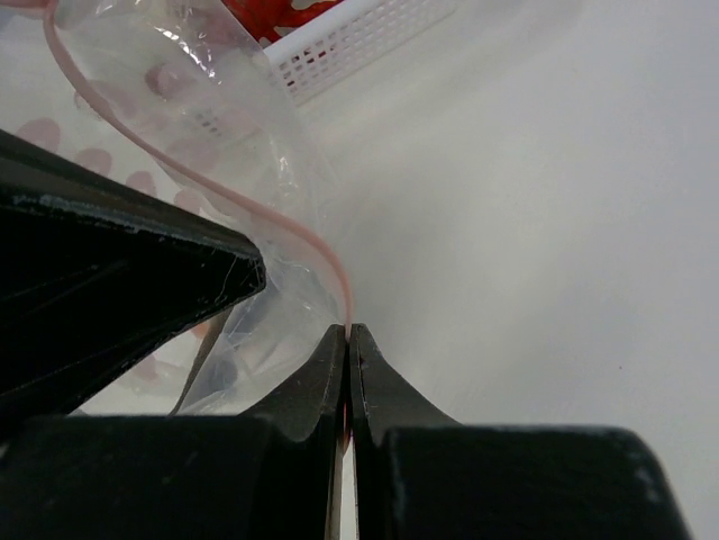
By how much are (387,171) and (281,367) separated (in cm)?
18.5

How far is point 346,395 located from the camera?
0.096 m

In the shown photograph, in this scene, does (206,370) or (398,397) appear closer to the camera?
(398,397)

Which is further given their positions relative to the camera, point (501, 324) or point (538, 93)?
point (538, 93)

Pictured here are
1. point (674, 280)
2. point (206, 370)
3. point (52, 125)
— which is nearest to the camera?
point (674, 280)

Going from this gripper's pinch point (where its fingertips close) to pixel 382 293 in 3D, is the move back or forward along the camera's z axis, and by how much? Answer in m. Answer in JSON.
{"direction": "forward", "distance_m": 0.198}

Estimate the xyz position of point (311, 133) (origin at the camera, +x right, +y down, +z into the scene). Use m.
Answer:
(-0.043, -0.126, 0.396)

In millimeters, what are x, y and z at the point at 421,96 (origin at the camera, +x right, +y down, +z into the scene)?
(55, -156, 386)

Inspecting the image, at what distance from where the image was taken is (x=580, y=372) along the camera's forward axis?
0.306m

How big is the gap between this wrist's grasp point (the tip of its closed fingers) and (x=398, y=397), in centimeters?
6.3

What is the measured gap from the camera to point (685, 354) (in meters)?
0.297

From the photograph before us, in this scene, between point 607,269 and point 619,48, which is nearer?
point 607,269

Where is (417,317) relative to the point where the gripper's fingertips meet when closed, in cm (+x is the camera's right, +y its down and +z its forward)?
(4.8, 1.3, 18.8)

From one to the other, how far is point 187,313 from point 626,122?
1.223 ft

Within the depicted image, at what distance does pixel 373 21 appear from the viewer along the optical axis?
0.337 m

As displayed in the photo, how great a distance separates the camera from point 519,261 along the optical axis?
1.096 ft

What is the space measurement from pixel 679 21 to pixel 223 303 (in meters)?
0.444

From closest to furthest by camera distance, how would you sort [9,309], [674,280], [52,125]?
[9,309] < [674,280] < [52,125]

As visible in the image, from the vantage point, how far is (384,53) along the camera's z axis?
40.0 centimetres

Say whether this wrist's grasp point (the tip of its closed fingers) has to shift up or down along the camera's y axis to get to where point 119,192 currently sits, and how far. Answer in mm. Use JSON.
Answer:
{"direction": "up", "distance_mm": 37}

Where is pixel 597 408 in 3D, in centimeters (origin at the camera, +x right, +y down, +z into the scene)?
(16.3, 9.2, 29.8)

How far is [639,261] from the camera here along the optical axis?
318 mm

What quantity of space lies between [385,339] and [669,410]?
196mm

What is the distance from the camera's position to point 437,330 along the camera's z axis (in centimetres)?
33.2

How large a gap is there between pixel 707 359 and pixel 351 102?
0.338 m

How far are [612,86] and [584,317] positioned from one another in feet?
0.641

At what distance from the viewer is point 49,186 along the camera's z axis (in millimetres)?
76
